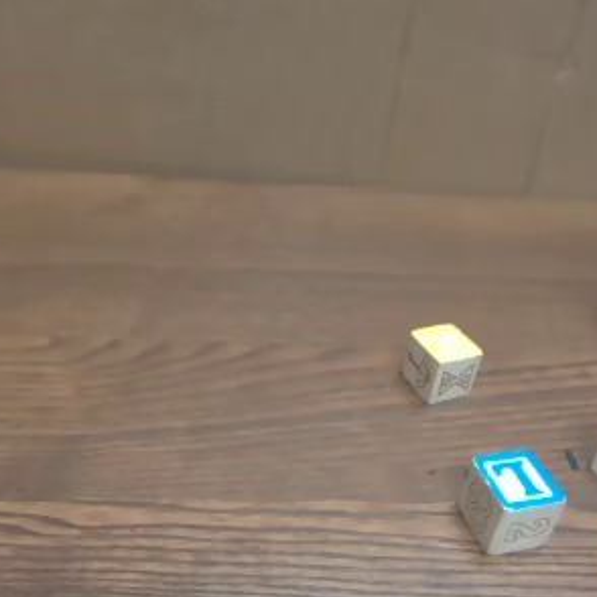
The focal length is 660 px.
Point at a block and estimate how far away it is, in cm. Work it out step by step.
Location: (510, 498)
Edge pixels: (462, 509), (562, 493)
Span in pixels = √((562 - 462)² + (509 - 493)²) = 101 px
Real span ≈ 4.4 cm
Distance from the camera = focal length · real span / span in pixels = 660 · 4.4 / 101 = 28.8 cm
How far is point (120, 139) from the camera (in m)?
0.611
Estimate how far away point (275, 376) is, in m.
0.382
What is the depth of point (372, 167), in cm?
63.5
